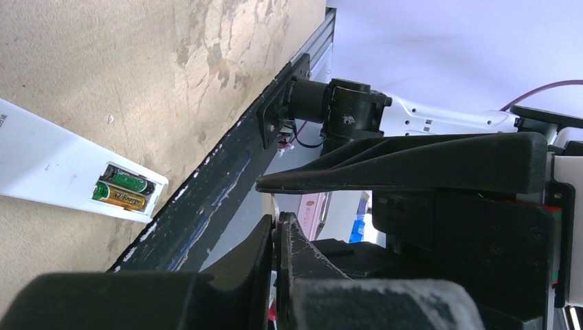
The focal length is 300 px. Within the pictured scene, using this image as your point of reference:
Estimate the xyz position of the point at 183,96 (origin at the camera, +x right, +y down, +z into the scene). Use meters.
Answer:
(-0.094, -0.059, 0.245)

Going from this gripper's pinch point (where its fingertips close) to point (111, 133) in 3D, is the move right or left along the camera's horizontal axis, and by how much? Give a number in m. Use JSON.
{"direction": "left", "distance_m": 0.110}

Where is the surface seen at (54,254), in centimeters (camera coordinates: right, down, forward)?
(-14.1, 5.0, 17.0)

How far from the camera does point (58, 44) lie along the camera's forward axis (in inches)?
5.66

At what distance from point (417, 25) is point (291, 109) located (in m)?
0.360

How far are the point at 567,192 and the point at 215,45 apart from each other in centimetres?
26.7

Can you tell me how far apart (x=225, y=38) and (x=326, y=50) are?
0.423m

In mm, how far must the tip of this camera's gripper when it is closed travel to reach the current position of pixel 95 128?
124

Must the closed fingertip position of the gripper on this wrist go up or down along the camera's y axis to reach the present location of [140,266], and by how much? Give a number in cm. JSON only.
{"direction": "down", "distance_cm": 5.8}

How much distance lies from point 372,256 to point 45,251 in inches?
7.11

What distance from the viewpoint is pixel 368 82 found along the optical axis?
72.6 cm

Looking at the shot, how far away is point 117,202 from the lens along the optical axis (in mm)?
179

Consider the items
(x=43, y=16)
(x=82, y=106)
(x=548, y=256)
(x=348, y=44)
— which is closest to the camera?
(x=548, y=256)

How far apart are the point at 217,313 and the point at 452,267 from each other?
12.0cm

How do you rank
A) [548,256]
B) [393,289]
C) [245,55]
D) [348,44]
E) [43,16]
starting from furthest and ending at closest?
[348,44] > [245,55] > [43,16] > [548,256] > [393,289]

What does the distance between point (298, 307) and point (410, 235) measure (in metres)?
0.131

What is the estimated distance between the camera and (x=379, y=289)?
32 mm

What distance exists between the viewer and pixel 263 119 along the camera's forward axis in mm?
395

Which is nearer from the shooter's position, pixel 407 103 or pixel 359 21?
pixel 407 103

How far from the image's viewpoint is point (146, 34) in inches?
7.57

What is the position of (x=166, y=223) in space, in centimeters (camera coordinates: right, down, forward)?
(-11.5, 4.9, 26.1)

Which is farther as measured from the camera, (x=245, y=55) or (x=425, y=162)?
(x=245, y=55)

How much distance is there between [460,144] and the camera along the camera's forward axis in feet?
0.380

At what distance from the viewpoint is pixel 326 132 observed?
0.434m

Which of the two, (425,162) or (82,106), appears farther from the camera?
(82,106)

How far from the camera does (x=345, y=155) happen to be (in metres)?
0.174

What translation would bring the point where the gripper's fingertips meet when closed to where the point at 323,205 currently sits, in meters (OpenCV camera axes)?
(0.093, 0.093, 0.775)
